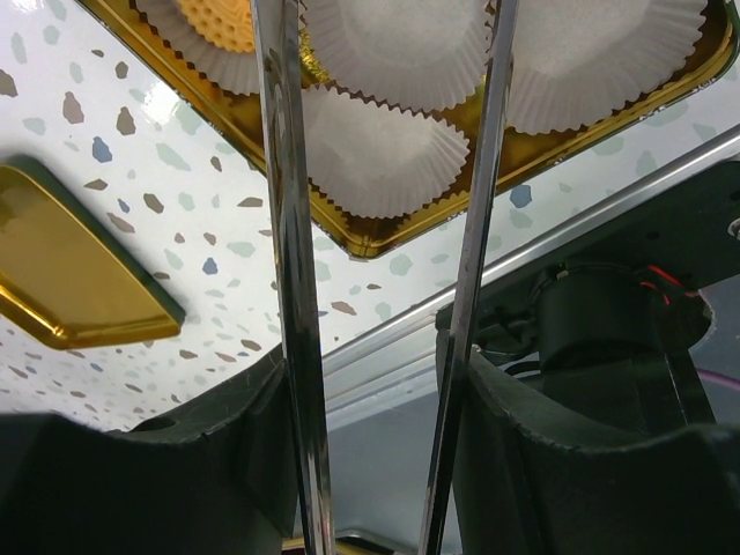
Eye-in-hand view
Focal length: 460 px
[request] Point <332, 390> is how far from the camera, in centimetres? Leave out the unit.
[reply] 43.8
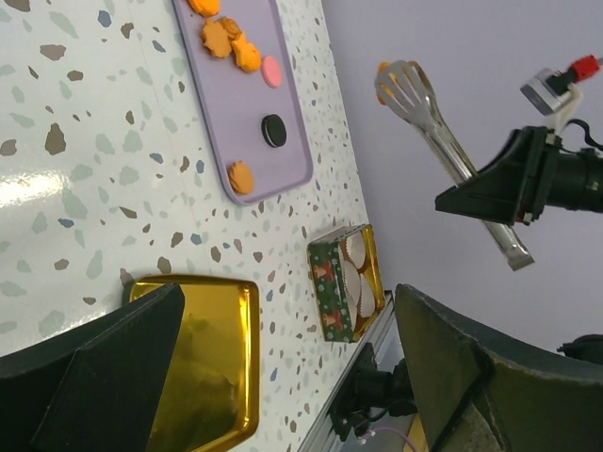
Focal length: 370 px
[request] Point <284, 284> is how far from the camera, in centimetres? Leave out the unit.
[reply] 52.3
